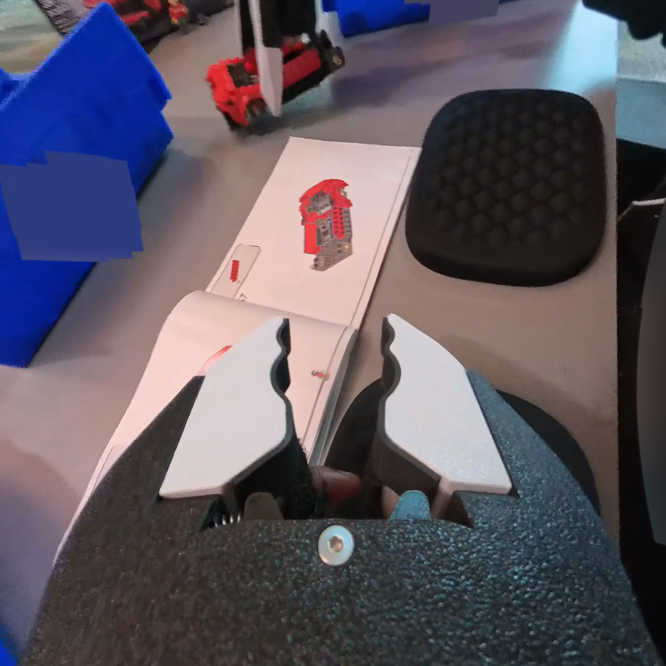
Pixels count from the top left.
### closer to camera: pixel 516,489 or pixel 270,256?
pixel 516,489

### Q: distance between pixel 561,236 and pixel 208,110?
38.3 centimeters

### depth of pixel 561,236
18.5 centimeters

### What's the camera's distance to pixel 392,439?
7.1 centimeters

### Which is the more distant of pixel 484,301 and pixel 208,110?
pixel 208,110

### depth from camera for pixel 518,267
18.4 centimeters

